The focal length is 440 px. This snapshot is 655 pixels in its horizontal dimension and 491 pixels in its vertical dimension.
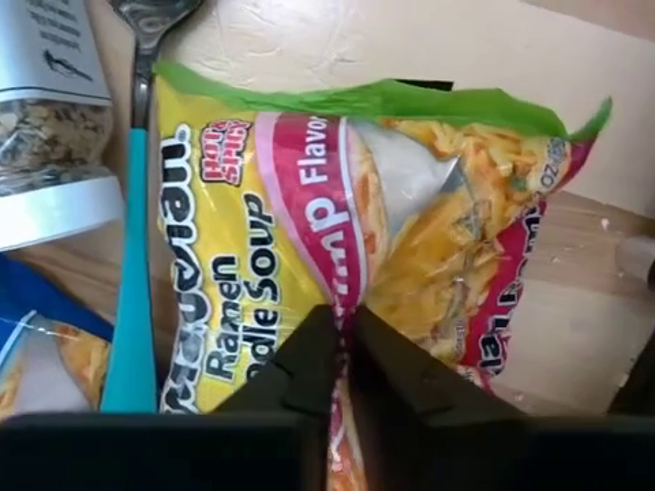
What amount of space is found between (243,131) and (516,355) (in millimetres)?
116

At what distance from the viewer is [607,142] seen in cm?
13.4

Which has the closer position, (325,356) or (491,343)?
(325,356)

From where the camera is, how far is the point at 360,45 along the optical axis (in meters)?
0.13

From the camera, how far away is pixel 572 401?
156 millimetres

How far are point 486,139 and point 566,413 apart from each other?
0.349 ft

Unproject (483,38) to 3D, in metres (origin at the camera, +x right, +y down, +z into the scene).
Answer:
(0.044, -0.059, 0.128)

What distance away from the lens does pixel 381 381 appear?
0.243 ft

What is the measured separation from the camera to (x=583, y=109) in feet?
0.43

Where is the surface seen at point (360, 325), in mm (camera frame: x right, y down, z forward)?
(7, 17, 93)

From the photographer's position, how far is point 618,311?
0.485 feet

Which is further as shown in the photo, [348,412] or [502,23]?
[502,23]

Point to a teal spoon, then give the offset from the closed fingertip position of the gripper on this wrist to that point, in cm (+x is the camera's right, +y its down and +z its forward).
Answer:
[135,246], offset (-6.4, -1.9, 2.6)

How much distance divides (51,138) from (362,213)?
80 mm

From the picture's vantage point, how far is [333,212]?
10.2 cm

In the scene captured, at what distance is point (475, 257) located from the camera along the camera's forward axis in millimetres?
116

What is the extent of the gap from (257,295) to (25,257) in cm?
9.5

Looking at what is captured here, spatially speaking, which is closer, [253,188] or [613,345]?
[253,188]

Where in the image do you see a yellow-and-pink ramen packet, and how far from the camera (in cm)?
(272, 205), 10.4 cm
